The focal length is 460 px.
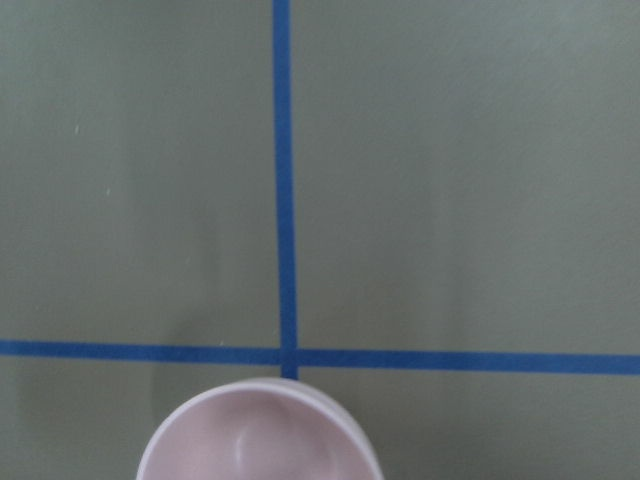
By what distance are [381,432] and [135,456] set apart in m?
0.147

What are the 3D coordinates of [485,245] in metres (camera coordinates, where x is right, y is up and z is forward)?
(0.086, -0.003, 0.240)

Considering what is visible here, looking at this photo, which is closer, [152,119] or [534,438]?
[534,438]

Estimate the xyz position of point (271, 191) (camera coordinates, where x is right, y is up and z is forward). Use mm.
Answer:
(-27, 27, 261)

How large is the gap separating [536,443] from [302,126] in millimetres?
207

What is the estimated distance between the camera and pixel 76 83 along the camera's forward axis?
0.926 ft

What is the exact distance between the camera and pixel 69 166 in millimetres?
284

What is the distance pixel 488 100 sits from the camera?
23.9 cm

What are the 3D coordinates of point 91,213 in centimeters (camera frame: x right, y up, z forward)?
(-13.8, 1.6, 28.1)

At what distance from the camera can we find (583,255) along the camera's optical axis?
0.232 meters

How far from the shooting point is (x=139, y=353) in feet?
0.903

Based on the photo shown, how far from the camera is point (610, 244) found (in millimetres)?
230

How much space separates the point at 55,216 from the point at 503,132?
26.5cm

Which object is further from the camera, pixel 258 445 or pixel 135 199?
pixel 135 199

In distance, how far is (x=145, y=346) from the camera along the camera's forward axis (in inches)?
10.82

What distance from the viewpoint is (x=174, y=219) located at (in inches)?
10.68

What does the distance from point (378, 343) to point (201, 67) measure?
0.186 metres

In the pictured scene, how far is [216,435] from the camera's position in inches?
9.43

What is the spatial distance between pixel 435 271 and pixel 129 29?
0.227m

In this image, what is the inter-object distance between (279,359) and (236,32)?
187 mm
